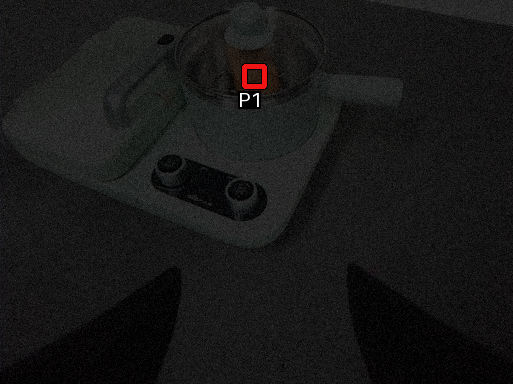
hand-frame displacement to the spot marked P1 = 0.9 centimetres to the left, 4.7 centimetres up, 29.3 centimetres forward
